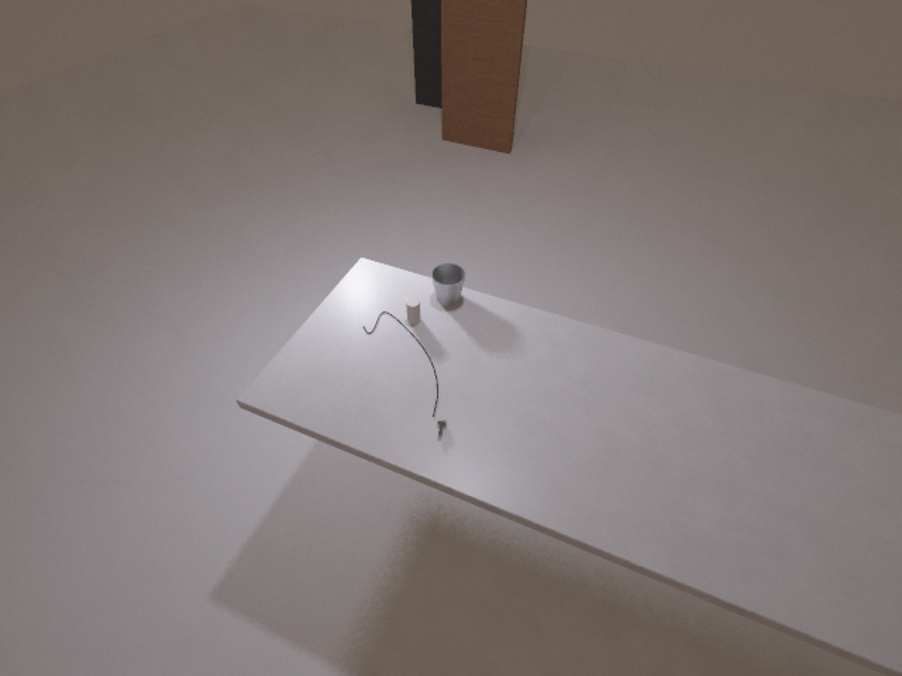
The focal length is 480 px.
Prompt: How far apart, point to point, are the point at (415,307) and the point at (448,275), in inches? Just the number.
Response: 5.9

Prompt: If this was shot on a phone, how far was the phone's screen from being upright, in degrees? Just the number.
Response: 48

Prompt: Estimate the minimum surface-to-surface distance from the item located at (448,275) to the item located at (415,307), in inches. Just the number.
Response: 2.3

